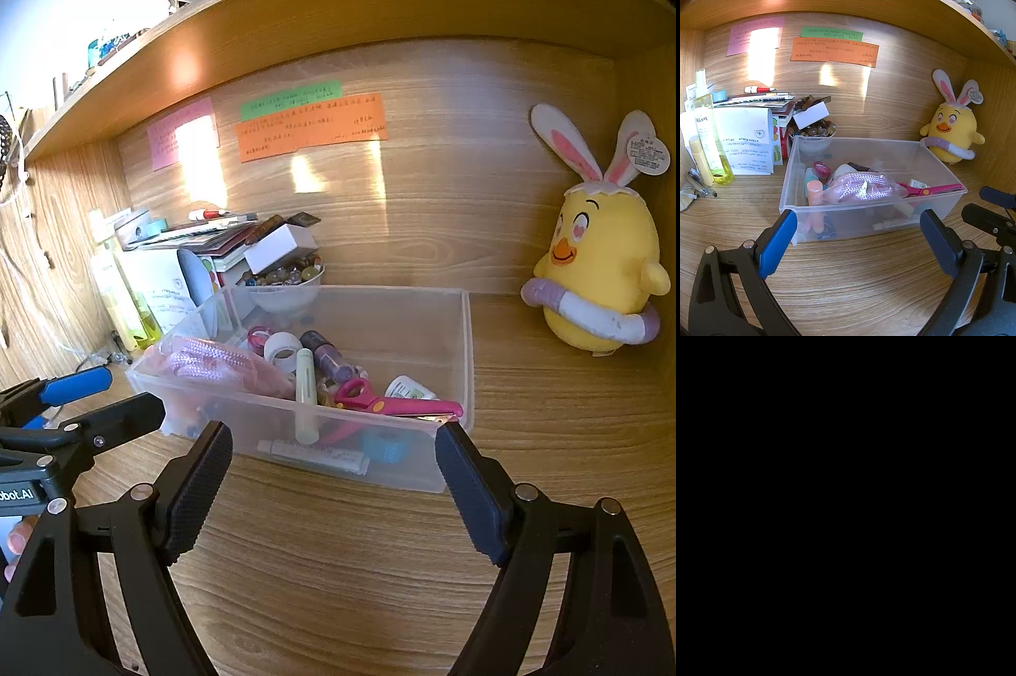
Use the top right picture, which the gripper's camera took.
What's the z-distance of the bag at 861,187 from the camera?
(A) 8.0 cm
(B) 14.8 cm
B
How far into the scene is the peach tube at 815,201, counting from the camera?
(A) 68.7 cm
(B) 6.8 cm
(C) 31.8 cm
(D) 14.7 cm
D
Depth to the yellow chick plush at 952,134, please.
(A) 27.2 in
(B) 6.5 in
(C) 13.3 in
C
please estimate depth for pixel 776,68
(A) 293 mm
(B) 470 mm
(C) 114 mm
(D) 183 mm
A
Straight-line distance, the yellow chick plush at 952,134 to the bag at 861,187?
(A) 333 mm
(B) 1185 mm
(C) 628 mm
A
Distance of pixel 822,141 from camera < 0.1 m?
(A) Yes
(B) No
B
